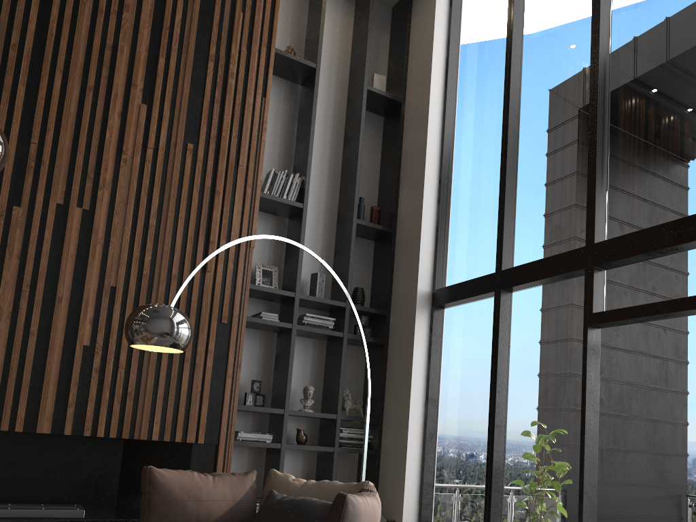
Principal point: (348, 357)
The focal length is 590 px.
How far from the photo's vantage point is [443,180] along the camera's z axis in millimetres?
5528

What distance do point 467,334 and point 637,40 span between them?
2386mm

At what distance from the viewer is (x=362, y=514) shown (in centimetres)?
281

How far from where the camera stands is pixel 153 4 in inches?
183

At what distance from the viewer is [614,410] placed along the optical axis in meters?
7.36

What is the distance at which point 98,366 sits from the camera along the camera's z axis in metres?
4.24

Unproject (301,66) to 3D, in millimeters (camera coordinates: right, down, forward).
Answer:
(-429, -2687, 5483)

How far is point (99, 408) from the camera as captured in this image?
424cm

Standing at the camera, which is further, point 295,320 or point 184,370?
point 295,320

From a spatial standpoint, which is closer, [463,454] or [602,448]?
[463,454]

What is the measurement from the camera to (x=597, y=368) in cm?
386

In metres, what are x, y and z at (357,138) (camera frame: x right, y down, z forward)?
(0.09, -2.10, 5.69)

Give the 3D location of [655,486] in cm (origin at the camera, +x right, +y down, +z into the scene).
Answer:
(394, 165, 762)

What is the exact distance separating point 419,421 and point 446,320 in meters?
0.94

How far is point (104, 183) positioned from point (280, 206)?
1.54 m

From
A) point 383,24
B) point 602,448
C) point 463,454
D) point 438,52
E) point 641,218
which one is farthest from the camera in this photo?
point 602,448

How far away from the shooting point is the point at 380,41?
20.7 ft

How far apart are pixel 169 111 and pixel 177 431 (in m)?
2.48

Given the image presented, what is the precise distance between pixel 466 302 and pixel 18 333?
344 centimetres

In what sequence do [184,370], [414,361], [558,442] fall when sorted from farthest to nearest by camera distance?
[414,361] > [184,370] > [558,442]

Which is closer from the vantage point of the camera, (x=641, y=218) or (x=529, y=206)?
(x=641, y=218)

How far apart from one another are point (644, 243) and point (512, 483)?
1.89m

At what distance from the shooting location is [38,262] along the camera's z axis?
412cm
